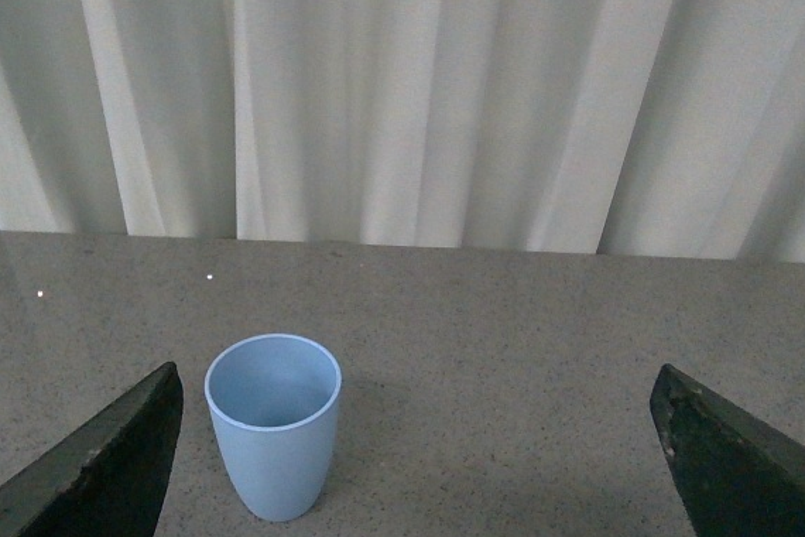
1. how far left or right do the fingers have to go to be in line with the cup
67mm to the left.
2. How far is the cup displaced vertically from the end effector's aim, in the end effector frame?
194mm down.
3. Question for the scene: gripper goes 370mm ahead in its facing direction — is the cup still beyond it?
Nope.
